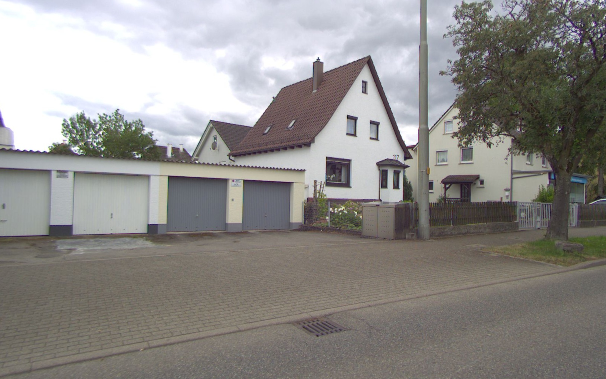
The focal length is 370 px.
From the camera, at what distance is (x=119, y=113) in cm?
4577

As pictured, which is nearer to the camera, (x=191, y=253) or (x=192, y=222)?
(x=191, y=253)

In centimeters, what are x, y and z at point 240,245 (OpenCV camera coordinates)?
(-162, 140, 938)

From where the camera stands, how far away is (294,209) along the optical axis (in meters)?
16.8

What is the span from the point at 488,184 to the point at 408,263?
2591cm

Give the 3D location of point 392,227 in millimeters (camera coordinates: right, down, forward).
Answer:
(2936, 1204, 12055)

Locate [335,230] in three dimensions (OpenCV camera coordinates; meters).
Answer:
(1.27, 1.56, 14.50)

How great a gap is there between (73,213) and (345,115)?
15.6 m

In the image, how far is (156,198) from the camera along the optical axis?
13.6m

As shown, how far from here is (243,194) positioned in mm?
15802

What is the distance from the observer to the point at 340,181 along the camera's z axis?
873 inches

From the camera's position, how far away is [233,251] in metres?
8.52

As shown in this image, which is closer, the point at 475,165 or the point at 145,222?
the point at 145,222

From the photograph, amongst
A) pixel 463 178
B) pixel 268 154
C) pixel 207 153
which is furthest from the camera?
pixel 207 153

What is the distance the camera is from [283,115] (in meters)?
25.2

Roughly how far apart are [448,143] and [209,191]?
82.7ft

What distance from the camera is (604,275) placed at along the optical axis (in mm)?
7384

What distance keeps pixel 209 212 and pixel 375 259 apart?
8.75 m

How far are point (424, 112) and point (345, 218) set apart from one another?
5.28 meters

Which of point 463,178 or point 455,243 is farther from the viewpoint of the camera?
point 463,178

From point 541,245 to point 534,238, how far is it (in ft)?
4.36

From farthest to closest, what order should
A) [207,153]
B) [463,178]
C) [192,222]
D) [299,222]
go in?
[207,153], [463,178], [299,222], [192,222]

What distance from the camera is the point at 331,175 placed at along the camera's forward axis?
26753mm
